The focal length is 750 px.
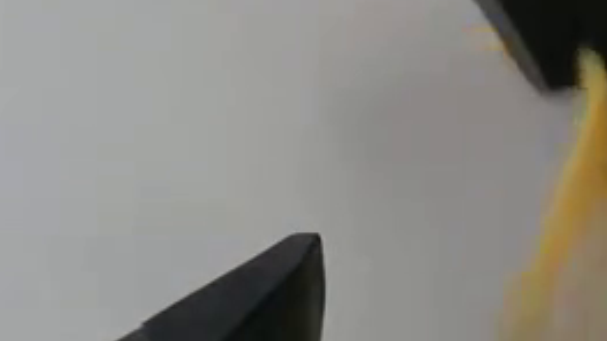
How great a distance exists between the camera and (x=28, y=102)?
0.270m

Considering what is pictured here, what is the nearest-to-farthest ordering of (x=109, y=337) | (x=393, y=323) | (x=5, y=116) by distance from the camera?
(x=393, y=323), (x=109, y=337), (x=5, y=116)

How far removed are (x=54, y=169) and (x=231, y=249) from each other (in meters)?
0.070

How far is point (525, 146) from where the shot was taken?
21.0 cm

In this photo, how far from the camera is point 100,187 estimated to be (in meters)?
0.246

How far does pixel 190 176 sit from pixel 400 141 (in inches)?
2.58

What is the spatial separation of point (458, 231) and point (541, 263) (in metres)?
0.025

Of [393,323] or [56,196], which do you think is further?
[56,196]

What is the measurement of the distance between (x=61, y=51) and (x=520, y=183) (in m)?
0.167

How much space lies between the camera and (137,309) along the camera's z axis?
22.4 cm

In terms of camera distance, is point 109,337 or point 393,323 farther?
point 109,337

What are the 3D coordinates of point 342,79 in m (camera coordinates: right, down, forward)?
(0.013, -0.029, 0.239)

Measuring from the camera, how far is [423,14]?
0.241 meters

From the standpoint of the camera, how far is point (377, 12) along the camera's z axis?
0.247 meters

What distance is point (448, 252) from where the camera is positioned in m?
0.203

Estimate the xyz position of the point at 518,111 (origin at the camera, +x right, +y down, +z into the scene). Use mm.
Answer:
(64, -17, 216)

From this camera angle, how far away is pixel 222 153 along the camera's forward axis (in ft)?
0.784

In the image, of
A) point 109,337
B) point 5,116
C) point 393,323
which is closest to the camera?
point 393,323

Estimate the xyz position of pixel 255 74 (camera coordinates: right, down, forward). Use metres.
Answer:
(-0.015, -0.031, 0.249)

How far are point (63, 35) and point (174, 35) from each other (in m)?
0.042

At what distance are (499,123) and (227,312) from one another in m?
0.151

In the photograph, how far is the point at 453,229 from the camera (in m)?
0.206

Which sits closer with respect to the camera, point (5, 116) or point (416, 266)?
point (416, 266)
